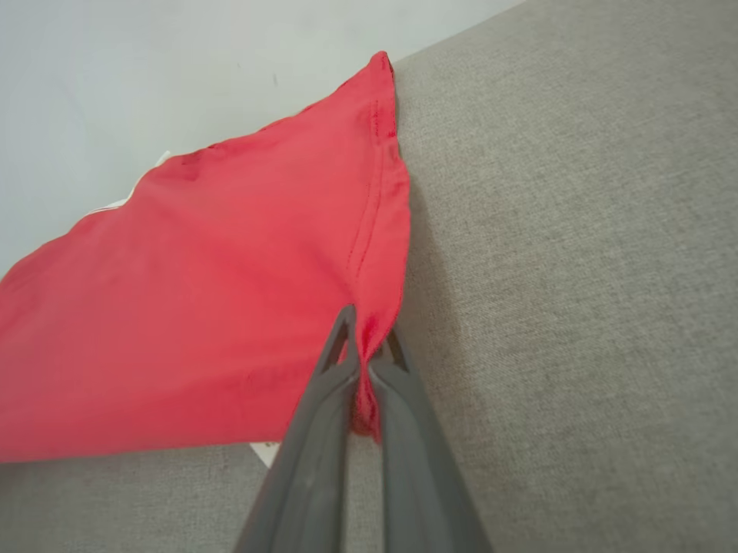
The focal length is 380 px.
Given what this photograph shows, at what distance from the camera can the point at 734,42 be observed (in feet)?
0.58

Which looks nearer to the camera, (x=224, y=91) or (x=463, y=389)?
(x=463, y=389)

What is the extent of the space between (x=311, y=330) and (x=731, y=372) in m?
0.15

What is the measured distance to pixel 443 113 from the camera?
0.24 m

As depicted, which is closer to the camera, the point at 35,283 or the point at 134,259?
the point at 134,259

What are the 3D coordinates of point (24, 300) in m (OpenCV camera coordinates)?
(-0.288, 0.020, 0.311)

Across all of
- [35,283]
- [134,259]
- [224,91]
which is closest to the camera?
[134,259]

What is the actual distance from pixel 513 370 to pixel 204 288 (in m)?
0.17

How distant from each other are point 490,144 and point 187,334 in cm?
19.1

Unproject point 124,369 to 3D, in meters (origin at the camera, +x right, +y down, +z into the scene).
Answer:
(-0.133, 0.050, 0.202)

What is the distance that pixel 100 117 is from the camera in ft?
1.84

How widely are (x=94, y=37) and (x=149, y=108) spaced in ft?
0.32

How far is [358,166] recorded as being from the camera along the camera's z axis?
230 mm

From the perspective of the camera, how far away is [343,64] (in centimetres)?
50.7

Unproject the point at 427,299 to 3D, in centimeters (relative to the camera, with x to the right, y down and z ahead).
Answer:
(2.5, 1.0, 15.9)

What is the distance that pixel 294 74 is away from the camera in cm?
51.6

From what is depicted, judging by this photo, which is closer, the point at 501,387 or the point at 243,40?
the point at 501,387

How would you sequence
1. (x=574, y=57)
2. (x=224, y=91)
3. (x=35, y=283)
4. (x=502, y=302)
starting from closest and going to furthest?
1. (x=502, y=302)
2. (x=574, y=57)
3. (x=35, y=283)
4. (x=224, y=91)

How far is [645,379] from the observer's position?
109 mm

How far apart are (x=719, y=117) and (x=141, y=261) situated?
335mm

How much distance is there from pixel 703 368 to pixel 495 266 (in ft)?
0.25

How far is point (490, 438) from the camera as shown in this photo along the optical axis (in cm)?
11.7

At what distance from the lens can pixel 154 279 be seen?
0.25 m
